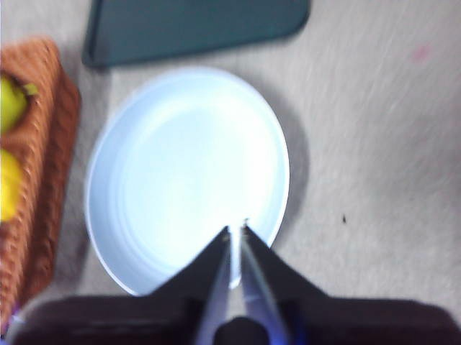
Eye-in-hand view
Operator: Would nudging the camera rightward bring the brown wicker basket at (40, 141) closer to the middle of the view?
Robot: No
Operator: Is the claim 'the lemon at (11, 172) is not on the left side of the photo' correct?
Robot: No
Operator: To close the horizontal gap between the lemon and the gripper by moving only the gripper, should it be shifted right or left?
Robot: Left
